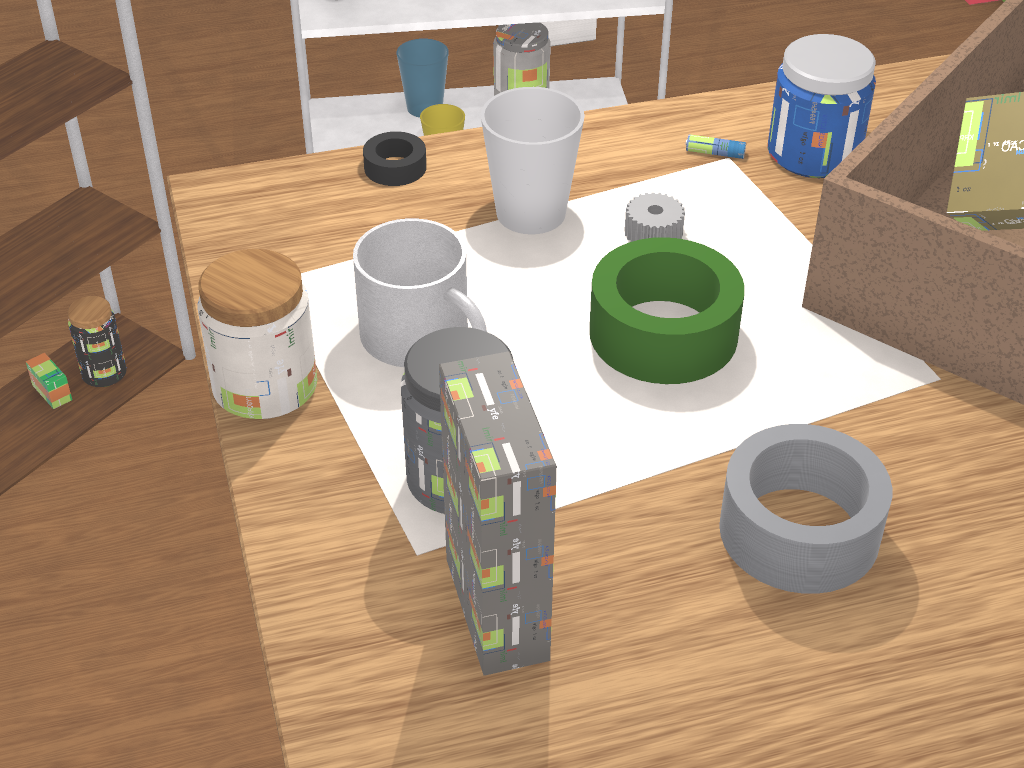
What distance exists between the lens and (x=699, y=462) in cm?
106.3

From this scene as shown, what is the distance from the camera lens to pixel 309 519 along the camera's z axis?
102.3 cm

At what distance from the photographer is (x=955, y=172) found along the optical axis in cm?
117.0

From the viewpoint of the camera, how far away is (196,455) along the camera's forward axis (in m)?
2.368

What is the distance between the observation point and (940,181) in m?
1.298

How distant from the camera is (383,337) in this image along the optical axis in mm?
1118

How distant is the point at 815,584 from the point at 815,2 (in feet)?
8.653

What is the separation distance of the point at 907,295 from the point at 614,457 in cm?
24.8

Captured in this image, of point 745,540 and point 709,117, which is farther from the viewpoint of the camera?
point 709,117

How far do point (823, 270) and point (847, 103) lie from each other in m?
0.180

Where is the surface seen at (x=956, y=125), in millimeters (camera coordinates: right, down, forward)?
(369, -215, 1281)

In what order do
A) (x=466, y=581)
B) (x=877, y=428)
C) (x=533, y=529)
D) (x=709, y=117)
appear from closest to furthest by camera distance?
(x=533, y=529)
(x=466, y=581)
(x=877, y=428)
(x=709, y=117)

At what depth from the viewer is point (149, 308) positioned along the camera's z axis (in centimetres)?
262.1

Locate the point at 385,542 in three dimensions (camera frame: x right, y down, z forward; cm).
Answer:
(-8.3, 10.4, 100.9)

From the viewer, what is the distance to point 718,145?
1320 mm

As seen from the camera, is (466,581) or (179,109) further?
(179,109)

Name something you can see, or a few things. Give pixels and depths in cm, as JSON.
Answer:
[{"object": "cup", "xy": [531, 166], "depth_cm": 119.1}]

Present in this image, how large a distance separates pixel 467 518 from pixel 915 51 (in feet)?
8.619
